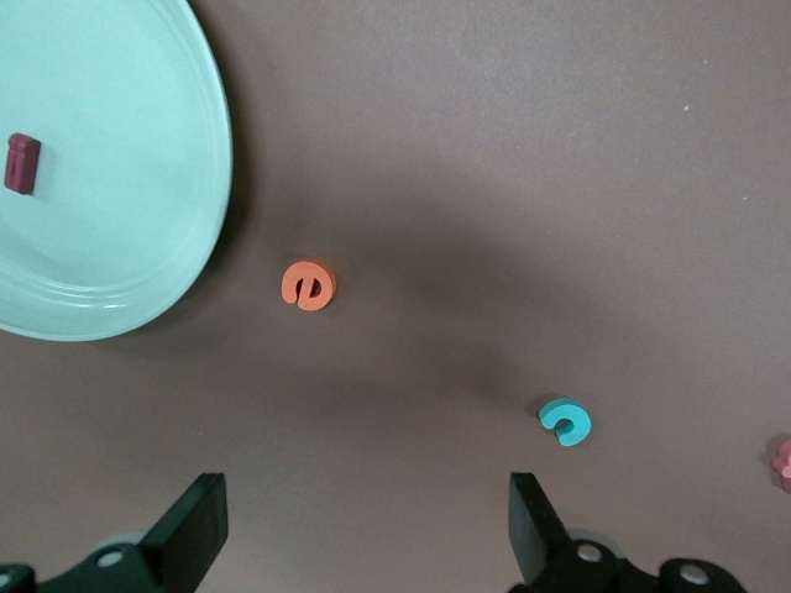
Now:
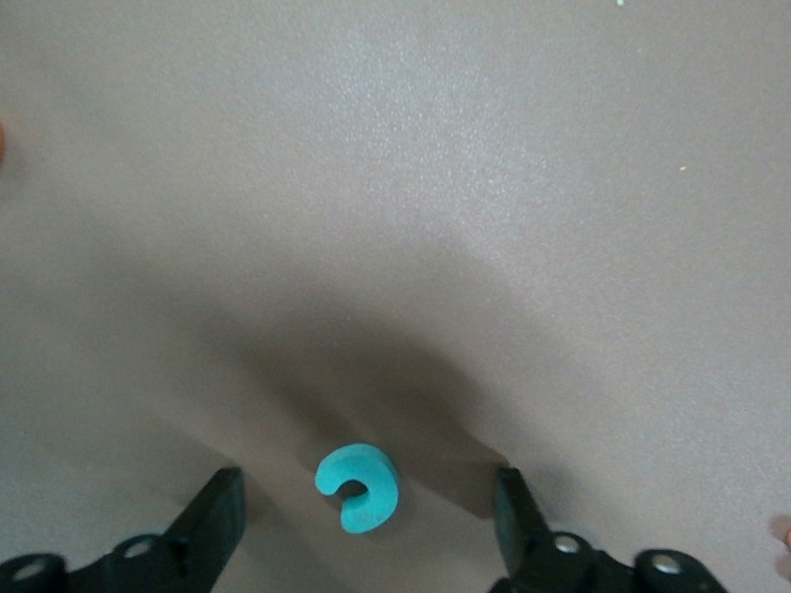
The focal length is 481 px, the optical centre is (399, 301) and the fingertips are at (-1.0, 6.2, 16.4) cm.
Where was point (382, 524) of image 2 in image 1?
[583, 440]
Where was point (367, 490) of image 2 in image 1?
[571, 422]
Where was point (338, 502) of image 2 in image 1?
[553, 431]
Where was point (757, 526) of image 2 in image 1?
out of view
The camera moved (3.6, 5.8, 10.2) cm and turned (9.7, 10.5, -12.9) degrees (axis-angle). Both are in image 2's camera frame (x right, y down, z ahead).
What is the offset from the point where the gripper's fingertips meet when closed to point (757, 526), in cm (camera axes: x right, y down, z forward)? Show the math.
In image 1: out of view, so can't triangulate
Depth by eye ≈ 15.0 cm
Right of the camera ≈ 11.3 cm
Down from the camera ≈ 7.1 cm
Offset = (right, down, depth) − fingertips = (11.3, 7.1, 15.0) − (-1.0, 6.2, 16.4) = (12.3, 0.9, -1.4) cm
If I closed now, would that point be between the fingertips? no
